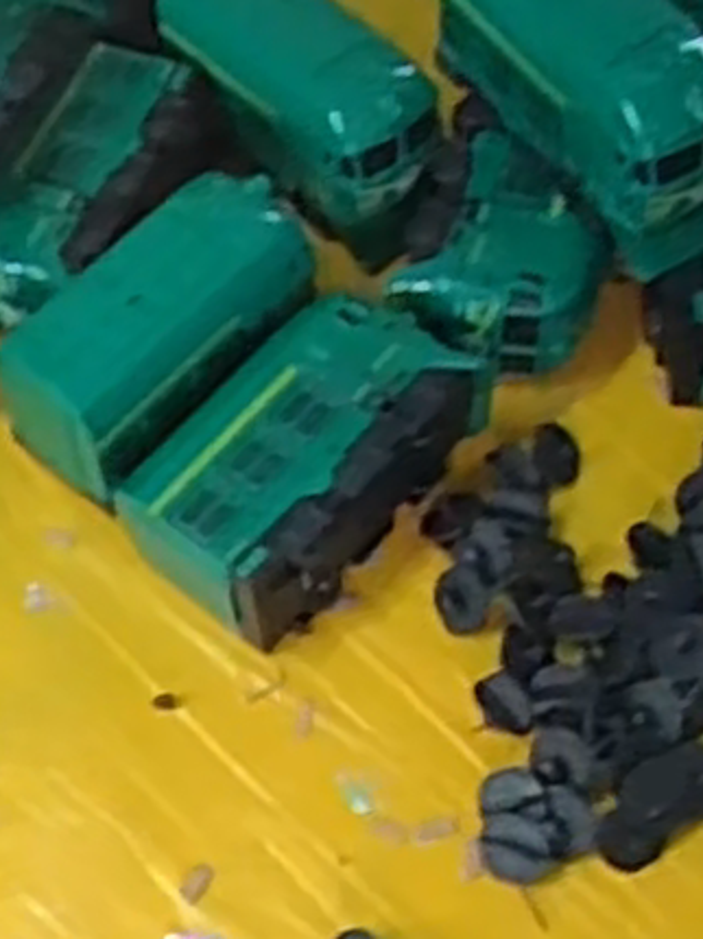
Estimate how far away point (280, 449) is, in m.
0.415
